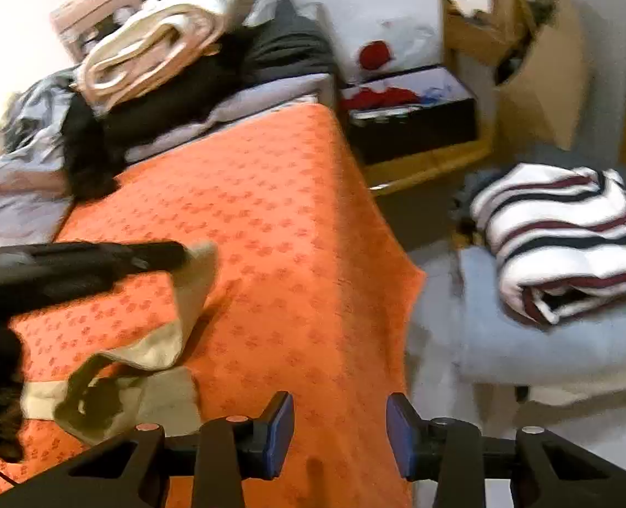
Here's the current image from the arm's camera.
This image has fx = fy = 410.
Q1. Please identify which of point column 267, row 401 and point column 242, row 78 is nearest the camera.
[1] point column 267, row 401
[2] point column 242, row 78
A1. 1

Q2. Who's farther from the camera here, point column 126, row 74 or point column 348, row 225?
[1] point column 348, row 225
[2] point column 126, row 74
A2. 2

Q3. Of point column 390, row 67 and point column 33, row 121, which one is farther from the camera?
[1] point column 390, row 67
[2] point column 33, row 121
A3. 1

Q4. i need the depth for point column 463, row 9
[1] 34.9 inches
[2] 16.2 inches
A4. 1

